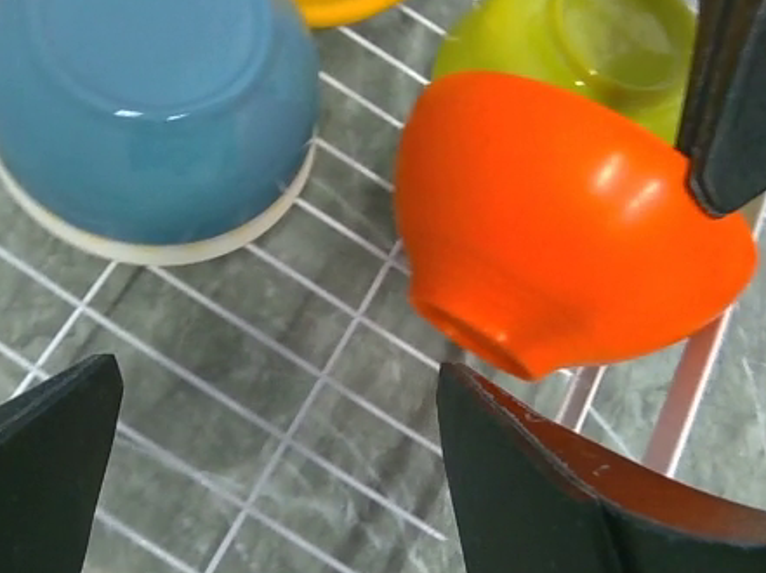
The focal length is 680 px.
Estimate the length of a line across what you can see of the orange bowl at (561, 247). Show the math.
Physical size: about 9.8 cm
Edge pixels: (401, 146), (700, 325)
Apparent size = sqrt((700 - 401)^2 + (325 - 146)^2) = 348 px
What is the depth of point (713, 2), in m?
0.163
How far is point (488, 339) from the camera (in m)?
0.199
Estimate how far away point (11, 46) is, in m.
0.201
